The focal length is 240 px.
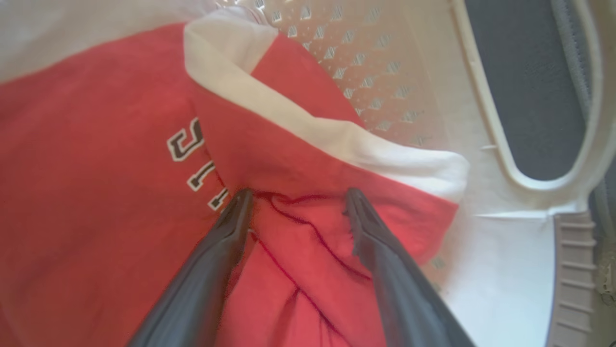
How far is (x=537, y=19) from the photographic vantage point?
0.700 feet

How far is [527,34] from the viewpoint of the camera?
226 mm

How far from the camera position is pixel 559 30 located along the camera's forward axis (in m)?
0.204

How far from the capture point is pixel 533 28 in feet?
0.721

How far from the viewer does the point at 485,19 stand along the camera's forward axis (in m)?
0.255

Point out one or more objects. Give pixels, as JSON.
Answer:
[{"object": "basket", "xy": [385, 72]}]

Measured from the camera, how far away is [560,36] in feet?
0.673

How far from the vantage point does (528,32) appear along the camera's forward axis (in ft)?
0.738
